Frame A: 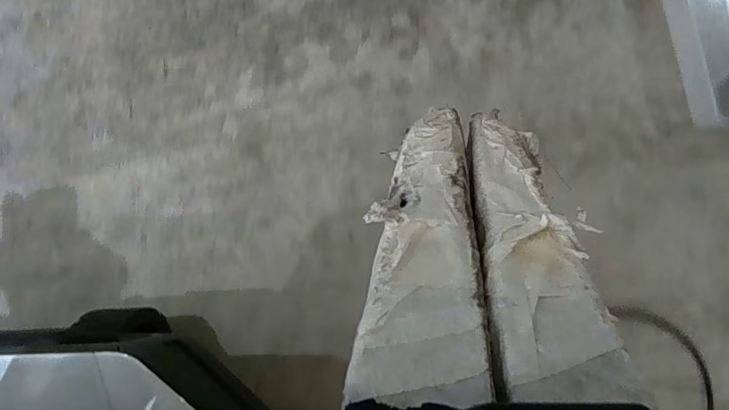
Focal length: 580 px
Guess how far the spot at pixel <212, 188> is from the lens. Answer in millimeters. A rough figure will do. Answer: 668 mm
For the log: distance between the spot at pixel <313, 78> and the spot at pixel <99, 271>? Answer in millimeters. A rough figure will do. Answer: 326 mm
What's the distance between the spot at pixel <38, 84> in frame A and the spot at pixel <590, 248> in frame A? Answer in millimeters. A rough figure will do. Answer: 668 mm
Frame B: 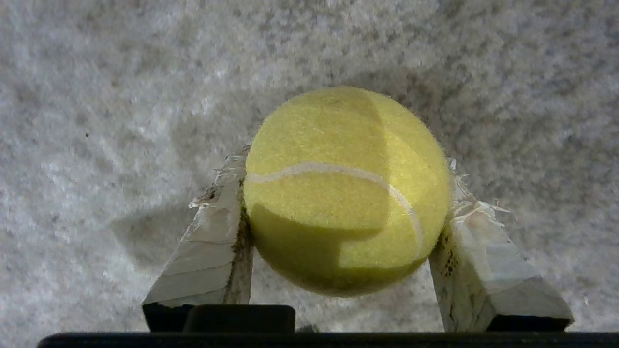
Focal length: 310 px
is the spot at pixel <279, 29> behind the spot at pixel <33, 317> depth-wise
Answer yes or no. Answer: no
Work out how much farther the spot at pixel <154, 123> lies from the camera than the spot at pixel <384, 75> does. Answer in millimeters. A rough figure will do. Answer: 23 mm
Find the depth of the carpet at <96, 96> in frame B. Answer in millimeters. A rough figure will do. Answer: 144 mm
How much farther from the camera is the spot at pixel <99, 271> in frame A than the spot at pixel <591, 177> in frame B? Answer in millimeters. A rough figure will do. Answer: 560 mm
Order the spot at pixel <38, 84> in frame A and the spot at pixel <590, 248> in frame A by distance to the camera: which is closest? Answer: the spot at pixel <590, 248> in frame A
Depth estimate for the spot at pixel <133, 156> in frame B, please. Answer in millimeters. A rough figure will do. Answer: 153 mm
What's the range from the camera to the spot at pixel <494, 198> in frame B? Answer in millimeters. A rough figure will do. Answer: 134 mm
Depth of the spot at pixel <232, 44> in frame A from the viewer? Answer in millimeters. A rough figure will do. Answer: 675 mm
